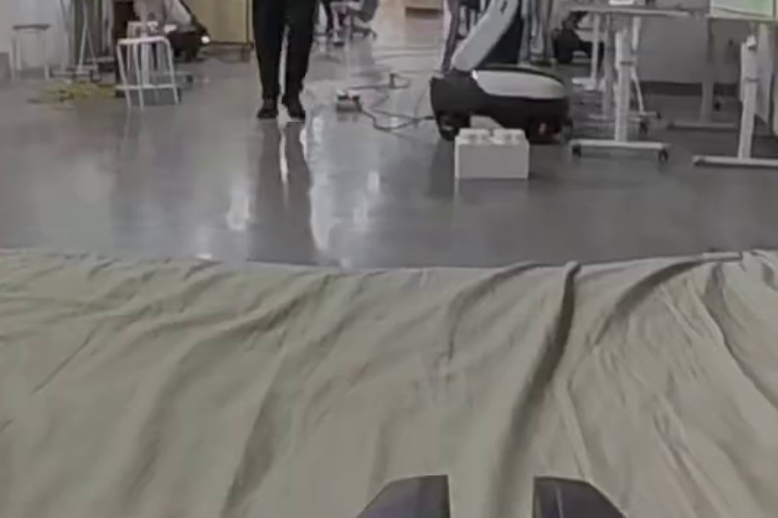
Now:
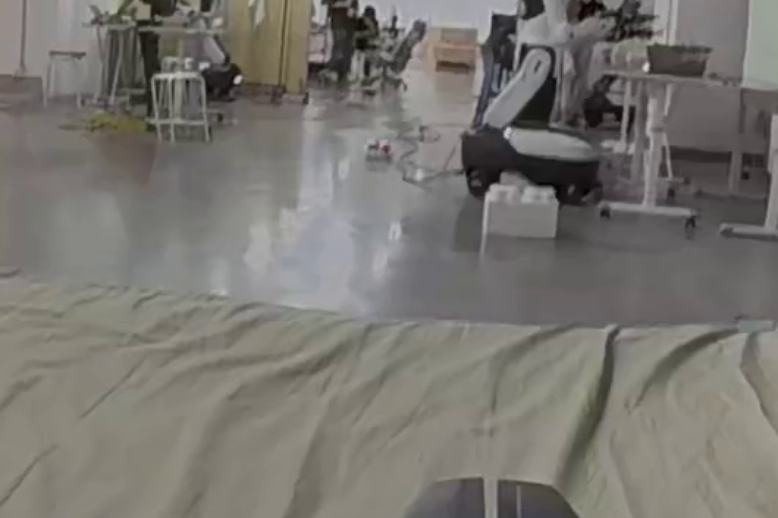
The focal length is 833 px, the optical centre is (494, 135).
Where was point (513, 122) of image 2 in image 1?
[481, 64]
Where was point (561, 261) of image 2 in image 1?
[535, 202]
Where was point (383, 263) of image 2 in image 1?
[363, 214]
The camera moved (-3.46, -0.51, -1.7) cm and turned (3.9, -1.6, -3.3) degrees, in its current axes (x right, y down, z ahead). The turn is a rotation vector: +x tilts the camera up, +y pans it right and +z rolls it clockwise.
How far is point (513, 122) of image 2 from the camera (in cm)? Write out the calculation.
Same point in image 1: (481, 64)
Lens distortion: small
Without the rotation = (481, 64) rotated by (-3.9, 1.6, 3.3) degrees = (507, 121)
Shift in x = 507 - 513 = -6 px, too small to triangulate
Estimated depth ≈ 435.0 cm
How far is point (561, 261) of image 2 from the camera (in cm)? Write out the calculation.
Same point in image 1: (535, 202)
Lens distortion: small
Without the rotation = (535, 202) rotated by (-3.9, 1.6, 3.3) degrees = (553, 263)
Shift in x = 553 - 561 = -8 px, too small to triangulate
Estimated depth ≈ 325.3 cm
